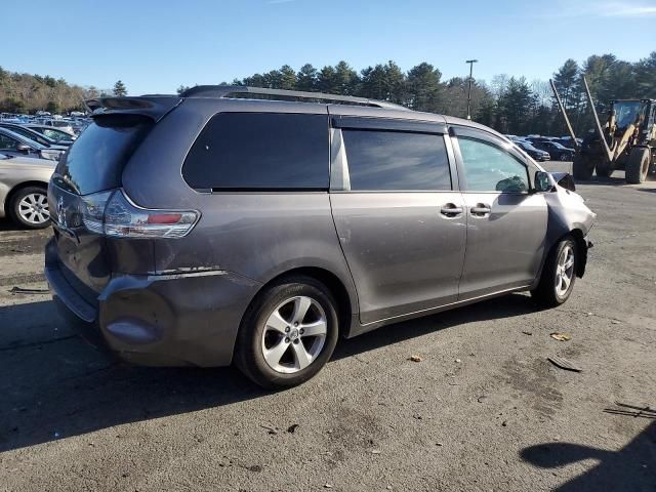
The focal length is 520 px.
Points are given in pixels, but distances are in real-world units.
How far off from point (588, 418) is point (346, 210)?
2.04 meters

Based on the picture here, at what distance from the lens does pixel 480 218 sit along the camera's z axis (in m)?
4.34

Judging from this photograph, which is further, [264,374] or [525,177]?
[525,177]

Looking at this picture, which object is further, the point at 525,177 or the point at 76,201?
the point at 525,177

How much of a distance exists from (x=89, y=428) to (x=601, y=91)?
88.3 meters

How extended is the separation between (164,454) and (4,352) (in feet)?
6.39

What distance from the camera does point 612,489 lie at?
266 centimetres

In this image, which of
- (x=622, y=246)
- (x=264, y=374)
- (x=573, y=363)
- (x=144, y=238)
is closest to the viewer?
(x=144, y=238)

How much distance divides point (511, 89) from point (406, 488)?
82342 mm

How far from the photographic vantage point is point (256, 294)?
3186 mm

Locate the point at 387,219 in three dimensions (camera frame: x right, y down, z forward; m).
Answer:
(0.43, -0.19, 3.73)

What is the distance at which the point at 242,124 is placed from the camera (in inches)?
126

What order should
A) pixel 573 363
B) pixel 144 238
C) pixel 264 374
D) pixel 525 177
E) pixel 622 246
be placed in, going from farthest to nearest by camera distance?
pixel 622 246
pixel 525 177
pixel 573 363
pixel 264 374
pixel 144 238

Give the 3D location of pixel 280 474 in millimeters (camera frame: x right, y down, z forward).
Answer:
(-243, 1164, 2666)

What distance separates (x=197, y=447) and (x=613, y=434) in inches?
96.8

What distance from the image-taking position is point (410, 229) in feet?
12.6

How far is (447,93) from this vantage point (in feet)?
252

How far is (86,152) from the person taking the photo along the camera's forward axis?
3.44 meters

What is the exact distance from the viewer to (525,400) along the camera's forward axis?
352 centimetres

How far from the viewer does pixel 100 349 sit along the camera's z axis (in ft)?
9.83

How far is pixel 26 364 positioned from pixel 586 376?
4.10 m

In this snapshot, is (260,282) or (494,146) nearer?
(260,282)

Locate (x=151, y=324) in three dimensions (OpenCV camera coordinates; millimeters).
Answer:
(-981, 435, 2898)
